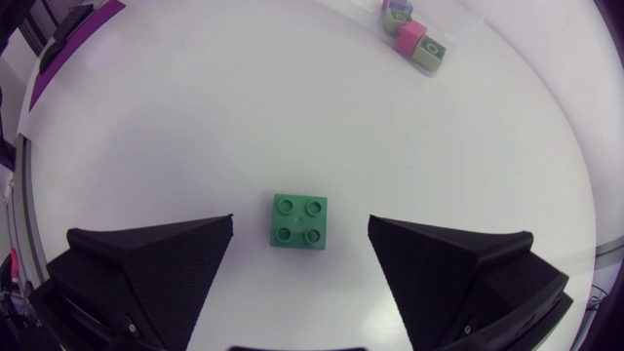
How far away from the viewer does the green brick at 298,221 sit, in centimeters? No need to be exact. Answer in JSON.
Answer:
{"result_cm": 12}
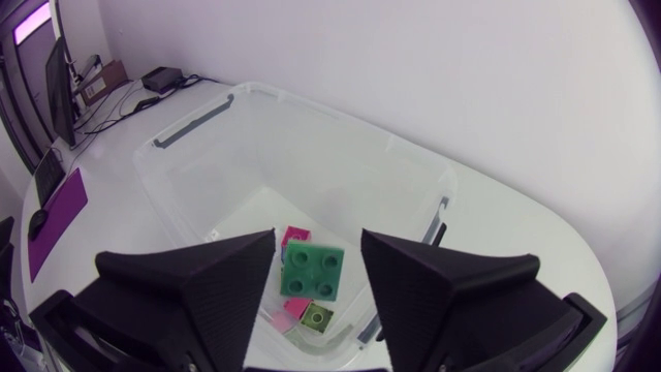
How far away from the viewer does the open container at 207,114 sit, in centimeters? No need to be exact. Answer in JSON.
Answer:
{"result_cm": 26}
